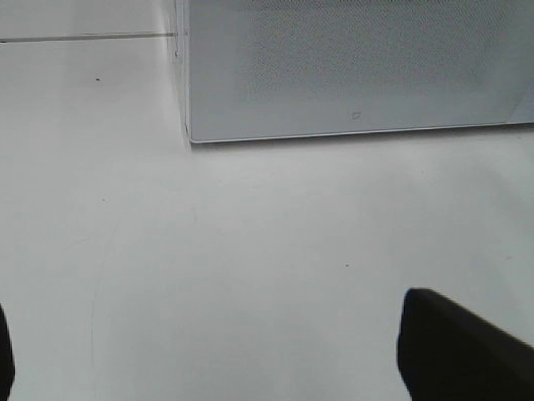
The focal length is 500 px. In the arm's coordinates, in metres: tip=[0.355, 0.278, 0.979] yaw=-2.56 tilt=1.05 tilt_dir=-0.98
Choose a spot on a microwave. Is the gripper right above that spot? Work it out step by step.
Microwave: at (271, 68)
Going straight down, the gripper lands: below the picture
Gap right in the picture ≈ 0.064 m
Gap up in the picture ≈ 0.366 m
Picture right, in the arm's axes = (cos(yaw), sin(yaw)) = (cos(-2.56), sin(-2.56)) = (-0.836, -0.549)
Picture up, in the arm's axes = (-sin(yaw), cos(yaw)) = (0.549, -0.836)
Move = gap right * picture right + gap up * picture up = 0.064 * (-0.836, -0.549) + 0.366 * (0.549, -0.836) = (0.147, -0.341) m
Target = tip + move = (0.355, 0.278) + (0.147, -0.341) = (0.502, -0.063) m
Distance to move = sqrt(0.147^2 + (-0.341)^2) = 0.371 m
Lined up (within 0.02 m)? 0.371 >= 0.02, so no
